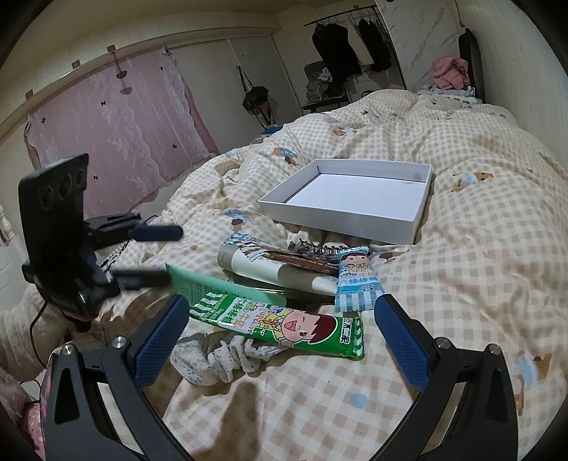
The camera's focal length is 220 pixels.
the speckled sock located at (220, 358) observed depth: 13 cm
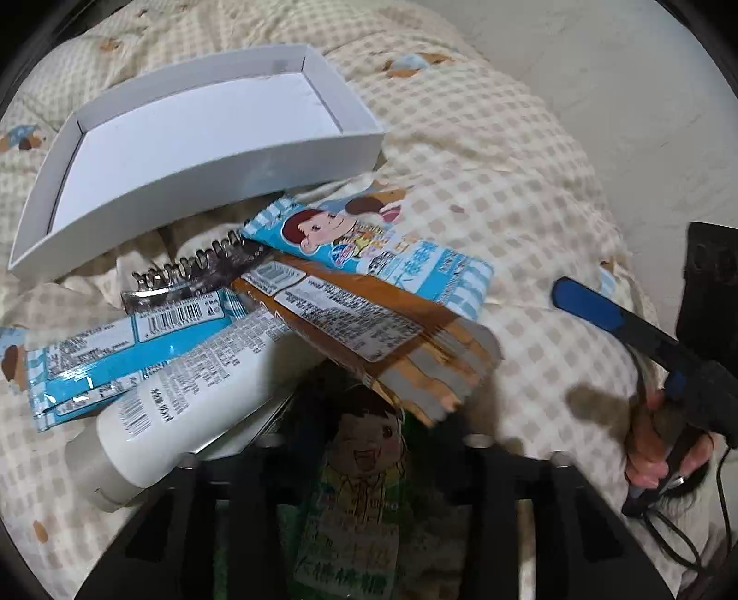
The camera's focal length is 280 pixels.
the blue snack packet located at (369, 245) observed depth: 13 cm
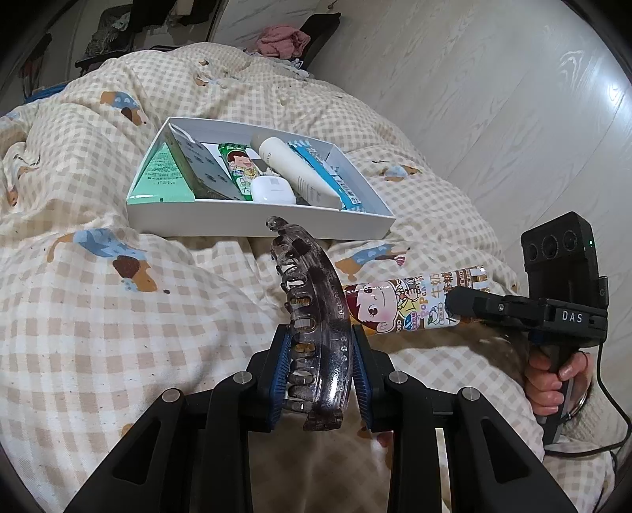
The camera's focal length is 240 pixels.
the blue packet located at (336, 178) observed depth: 29 cm
